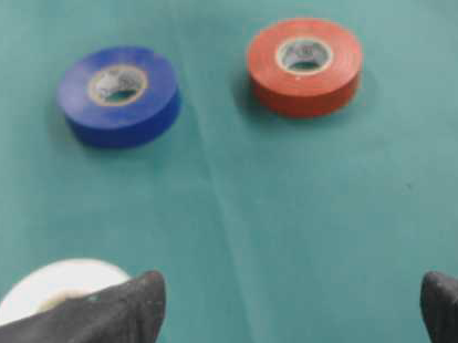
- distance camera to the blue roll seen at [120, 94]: 451 millimeters
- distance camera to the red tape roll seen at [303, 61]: 462 millimeters
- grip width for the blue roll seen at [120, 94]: 71 millimeters
